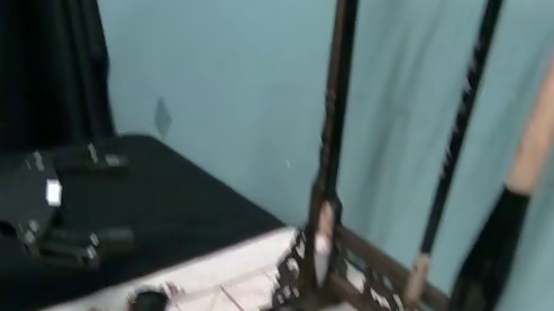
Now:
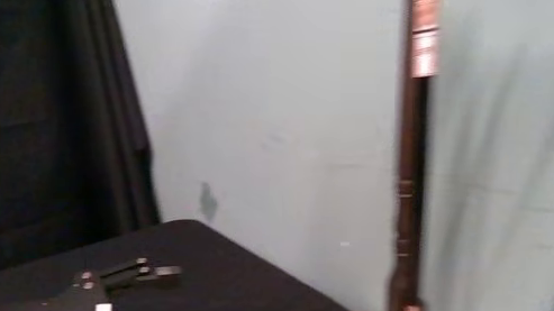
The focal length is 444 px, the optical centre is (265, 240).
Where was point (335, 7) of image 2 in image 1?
out of view
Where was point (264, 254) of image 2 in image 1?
[213, 171]
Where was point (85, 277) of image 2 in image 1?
[37, 157]
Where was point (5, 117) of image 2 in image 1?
out of view
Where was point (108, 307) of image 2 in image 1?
[58, 185]
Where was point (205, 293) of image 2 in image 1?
[153, 200]
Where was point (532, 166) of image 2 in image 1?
[446, 96]
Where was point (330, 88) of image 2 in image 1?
[286, 8]
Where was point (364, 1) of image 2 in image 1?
out of view
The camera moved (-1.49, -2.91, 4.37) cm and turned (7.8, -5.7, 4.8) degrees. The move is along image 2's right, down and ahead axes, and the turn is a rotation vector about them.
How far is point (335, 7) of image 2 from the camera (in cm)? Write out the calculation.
In image 1: out of view, so can't triangulate
Depth ≈ 41.7 cm
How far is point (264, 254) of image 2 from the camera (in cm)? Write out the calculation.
In image 1: (213, 171)
Lens distortion: small
Without the rotation = (213, 171) rotated by (-7.8, 5.7, -4.8) degrees = (255, 235)
Shift in y = 235 - 254 = -19 px
Pixels from centre = 235 - 240 = -5 px
Depth = (focal length * move down - pixels from centre * move ahead) / shift = (444 * (-2.91) - (-5) * 4.37) / (-19) = (-1292.04 - (-21.85)) / (-19) = -1270.19 / (-19) = 66.9 cm
